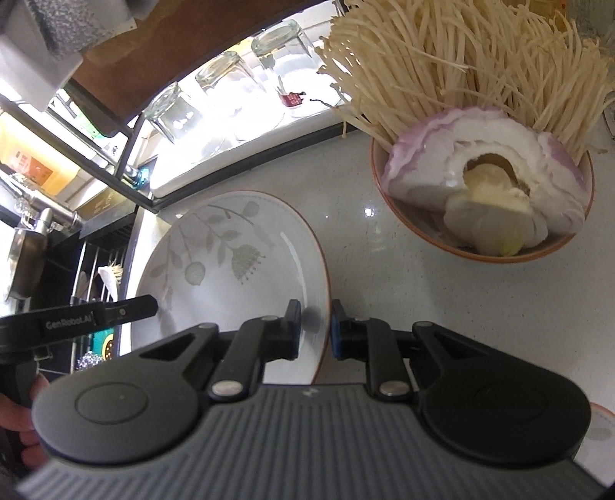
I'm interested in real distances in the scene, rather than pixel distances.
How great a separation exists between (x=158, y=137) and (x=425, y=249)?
0.42 m

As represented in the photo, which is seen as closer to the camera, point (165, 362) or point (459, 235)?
point (165, 362)

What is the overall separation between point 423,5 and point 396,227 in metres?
0.14

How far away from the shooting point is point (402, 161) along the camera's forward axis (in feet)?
0.33

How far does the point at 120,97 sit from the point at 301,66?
0.690 ft

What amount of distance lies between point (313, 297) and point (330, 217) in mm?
82

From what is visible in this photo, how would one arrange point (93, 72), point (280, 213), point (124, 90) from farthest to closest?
point (124, 90) → point (93, 72) → point (280, 213)

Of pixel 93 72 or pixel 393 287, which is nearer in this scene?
pixel 393 287

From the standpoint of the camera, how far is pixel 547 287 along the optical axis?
12.8 centimetres

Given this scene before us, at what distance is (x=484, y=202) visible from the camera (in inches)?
3.26

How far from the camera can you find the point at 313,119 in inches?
9.03

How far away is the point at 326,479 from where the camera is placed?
32 mm

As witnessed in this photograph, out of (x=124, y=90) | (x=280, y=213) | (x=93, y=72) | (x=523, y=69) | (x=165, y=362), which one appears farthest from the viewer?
(x=124, y=90)

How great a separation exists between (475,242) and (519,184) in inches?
1.27

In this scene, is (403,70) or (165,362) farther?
(403,70)

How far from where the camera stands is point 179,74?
23.9 cm

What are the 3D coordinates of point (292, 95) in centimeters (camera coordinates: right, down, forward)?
(-1.7, -13.2, 24.3)

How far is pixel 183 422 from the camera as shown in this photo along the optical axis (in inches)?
1.63

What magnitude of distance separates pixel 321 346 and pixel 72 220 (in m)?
0.64

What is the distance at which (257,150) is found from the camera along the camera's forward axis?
0.25 m

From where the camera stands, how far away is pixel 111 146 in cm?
32.7

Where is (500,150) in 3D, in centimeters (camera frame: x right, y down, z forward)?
(6.2, -2.8, 7.6)

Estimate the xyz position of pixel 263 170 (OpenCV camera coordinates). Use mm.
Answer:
(-44, -61, 260)
